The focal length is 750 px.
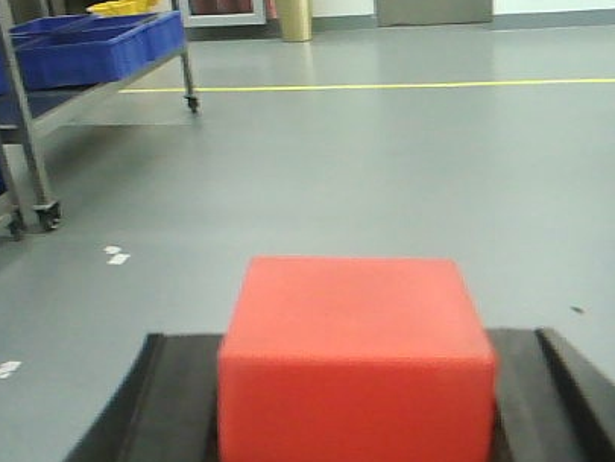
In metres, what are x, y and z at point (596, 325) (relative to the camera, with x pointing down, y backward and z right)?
(0.231, -1.824, 0.701)

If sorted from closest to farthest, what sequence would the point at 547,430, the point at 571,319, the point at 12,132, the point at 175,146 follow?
1. the point at 547,430
2. the point at 571,319
3. the point at 12,132
4. the point at 175,146

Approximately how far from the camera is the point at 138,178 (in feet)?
10.175

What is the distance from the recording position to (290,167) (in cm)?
301.7

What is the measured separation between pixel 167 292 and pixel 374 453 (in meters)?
2.176

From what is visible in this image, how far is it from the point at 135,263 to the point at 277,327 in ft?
7.838

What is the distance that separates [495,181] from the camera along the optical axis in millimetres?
2664

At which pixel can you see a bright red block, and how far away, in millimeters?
(357, 432), 92 millimeters

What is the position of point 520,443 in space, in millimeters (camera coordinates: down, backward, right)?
(25, -90, 25)

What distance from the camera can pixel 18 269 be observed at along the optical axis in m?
2.473

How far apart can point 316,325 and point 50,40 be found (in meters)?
3.450

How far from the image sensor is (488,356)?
8.7 centimetres

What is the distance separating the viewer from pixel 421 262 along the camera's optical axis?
11.1cm

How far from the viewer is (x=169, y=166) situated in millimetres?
3191

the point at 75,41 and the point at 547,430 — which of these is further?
the point at 75,41

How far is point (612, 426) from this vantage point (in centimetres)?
8.4

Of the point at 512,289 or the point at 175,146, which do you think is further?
the point at 175,146

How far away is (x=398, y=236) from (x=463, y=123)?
1.118m
